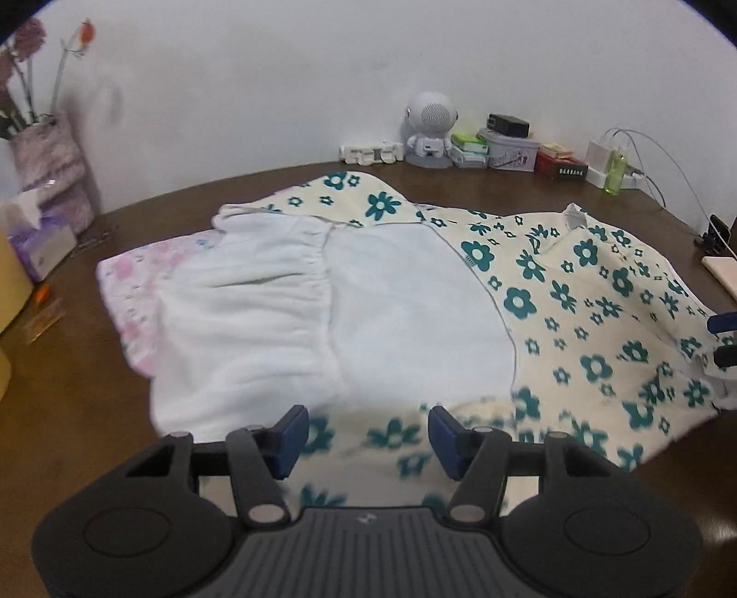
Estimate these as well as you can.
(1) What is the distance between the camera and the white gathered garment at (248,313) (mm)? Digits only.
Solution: 236
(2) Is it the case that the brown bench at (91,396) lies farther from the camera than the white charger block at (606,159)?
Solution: no
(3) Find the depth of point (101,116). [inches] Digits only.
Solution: 15.6
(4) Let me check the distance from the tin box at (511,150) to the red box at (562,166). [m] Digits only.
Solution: 0.109
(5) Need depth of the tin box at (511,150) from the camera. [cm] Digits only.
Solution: 54.5
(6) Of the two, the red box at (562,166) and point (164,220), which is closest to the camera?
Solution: point (164,220)
